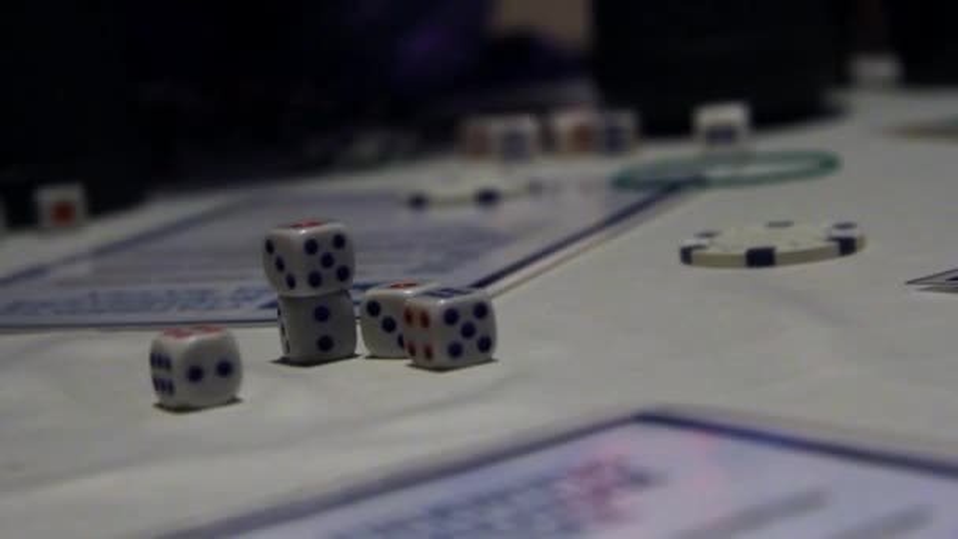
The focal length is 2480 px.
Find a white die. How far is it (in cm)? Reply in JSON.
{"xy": [449, 328], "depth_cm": 44.0}
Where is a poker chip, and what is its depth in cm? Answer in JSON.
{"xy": [772, 245], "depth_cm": 52.0}
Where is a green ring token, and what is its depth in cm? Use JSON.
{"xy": [730, 169], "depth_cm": 69.1}
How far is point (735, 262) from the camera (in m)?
0.517
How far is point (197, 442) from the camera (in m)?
0.413
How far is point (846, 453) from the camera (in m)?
0.372
